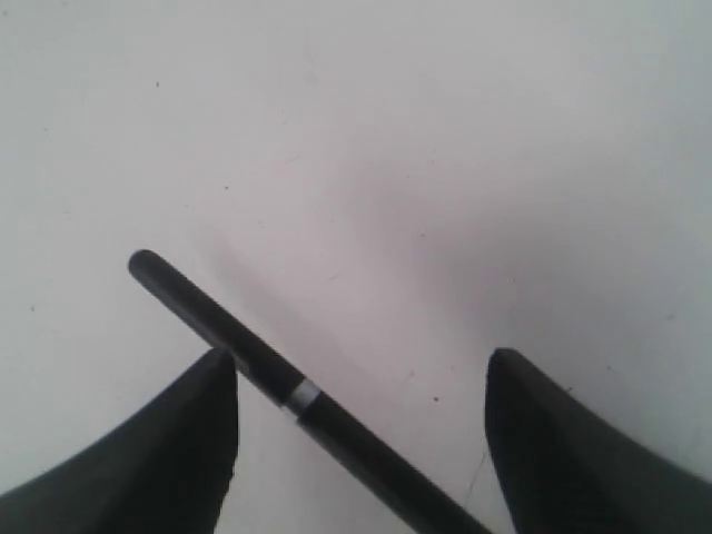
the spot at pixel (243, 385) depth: 16.8 centimetres.
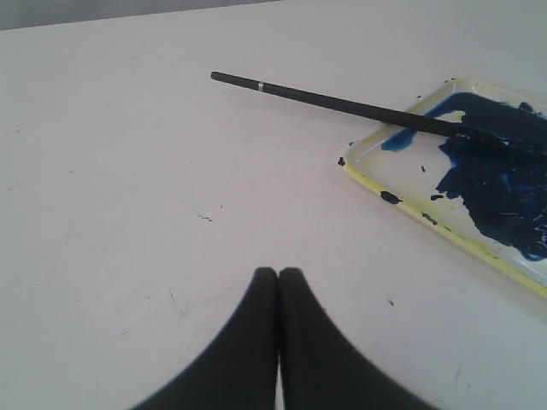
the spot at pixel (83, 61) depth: 55.2 centimetres.
